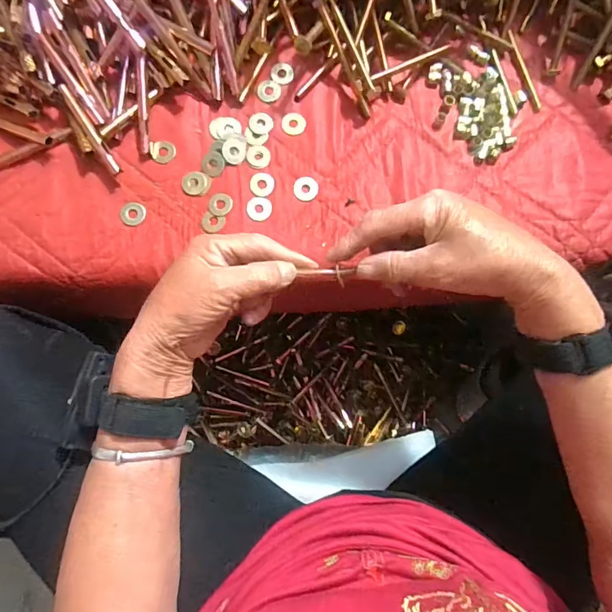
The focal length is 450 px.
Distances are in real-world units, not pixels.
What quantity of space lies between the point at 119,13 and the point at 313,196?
0.219 meters

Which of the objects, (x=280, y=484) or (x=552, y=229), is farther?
(x=280, y=484)

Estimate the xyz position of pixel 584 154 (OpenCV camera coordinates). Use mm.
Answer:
(259, -141, 419)

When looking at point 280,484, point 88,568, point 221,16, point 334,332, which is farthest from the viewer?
point 334,332

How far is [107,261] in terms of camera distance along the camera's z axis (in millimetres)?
393

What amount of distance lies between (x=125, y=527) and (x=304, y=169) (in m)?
0.317

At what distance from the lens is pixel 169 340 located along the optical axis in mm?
301

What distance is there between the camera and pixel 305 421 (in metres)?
0.613

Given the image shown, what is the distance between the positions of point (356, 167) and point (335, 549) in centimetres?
31.9

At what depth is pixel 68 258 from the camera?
399 mm

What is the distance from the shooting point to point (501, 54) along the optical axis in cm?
44.0

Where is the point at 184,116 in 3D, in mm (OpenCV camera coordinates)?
(-111, -173, 412)

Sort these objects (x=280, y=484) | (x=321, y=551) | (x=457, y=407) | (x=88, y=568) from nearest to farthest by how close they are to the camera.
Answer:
(x=88, y=568)
(x=321, y=551)
(x=280, y=484)
(x=457, y=407)

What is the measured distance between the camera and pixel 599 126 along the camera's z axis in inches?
16.96

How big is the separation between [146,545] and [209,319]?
0.154 m

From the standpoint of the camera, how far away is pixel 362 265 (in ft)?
1.042

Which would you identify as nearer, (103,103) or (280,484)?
(103,103)

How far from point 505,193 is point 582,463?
0.774 feet

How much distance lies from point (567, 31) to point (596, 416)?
355 mm

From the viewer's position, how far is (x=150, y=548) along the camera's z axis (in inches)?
11.72

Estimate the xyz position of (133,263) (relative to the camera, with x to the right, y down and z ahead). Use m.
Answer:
(-0.152, -0.037, 0.398)

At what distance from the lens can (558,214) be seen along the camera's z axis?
0.407 metres

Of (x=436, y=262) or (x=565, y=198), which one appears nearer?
(x=436, y=262)
